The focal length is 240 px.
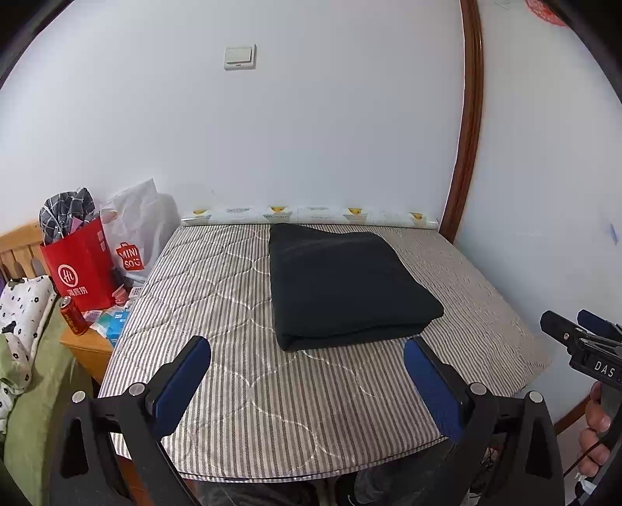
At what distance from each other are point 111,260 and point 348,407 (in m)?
0.769

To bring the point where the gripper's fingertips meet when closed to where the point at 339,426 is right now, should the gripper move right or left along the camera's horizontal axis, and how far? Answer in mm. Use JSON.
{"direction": "right", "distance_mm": 42}

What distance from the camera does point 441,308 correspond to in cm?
37.5

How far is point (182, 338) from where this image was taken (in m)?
0.344

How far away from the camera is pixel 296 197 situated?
732 millimetres

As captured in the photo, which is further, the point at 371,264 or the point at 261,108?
the point at 261,108

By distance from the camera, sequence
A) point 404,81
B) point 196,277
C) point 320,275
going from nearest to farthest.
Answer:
point 320,275 < point 196,277 < point 404,81

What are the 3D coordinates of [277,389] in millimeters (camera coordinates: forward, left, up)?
(295, 40, -165)

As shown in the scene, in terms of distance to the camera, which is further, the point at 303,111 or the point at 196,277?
the point at 303,111

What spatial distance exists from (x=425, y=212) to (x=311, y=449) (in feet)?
2.895

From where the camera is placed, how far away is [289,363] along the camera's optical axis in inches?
13.00

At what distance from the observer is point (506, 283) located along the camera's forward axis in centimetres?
58.3

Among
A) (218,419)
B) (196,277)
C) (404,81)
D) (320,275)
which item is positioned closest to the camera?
(218,419)

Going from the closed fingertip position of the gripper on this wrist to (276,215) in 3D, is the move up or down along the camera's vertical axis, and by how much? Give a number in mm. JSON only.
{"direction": "up", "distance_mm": 194}

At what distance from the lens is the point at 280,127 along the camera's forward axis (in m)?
0.603

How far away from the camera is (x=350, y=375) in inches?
12.64

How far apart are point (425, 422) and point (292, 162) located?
0.708 m

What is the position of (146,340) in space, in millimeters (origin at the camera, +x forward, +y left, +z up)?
(324, 272, -123)

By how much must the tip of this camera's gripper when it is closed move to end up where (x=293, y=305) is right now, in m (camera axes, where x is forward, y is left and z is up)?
(0.233, 0.021, -0.023)

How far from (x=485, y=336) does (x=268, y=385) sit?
0.436 metres

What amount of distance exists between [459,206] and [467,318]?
54.3cm

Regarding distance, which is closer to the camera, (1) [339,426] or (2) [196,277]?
(1) [339,426]

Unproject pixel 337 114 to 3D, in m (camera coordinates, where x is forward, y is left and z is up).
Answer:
(0.605, -0.089, 0.459)

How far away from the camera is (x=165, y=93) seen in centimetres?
46.2

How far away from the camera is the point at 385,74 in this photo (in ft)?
1.758

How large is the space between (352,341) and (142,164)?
761 mm

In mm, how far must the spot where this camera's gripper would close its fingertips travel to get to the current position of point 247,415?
212
